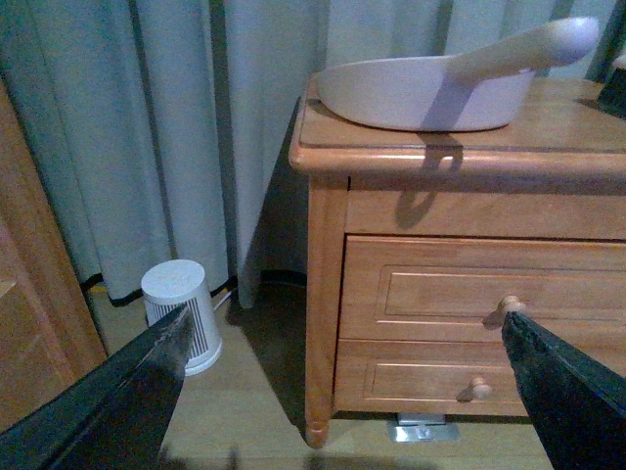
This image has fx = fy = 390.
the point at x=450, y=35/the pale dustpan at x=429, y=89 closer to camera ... pale dustpan at x=429, y=89
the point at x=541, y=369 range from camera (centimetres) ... 8.5
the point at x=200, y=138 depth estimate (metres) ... 0.709
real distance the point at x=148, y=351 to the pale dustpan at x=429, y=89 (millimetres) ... 324
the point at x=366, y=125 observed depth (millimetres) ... 387
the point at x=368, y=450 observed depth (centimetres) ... 61.8
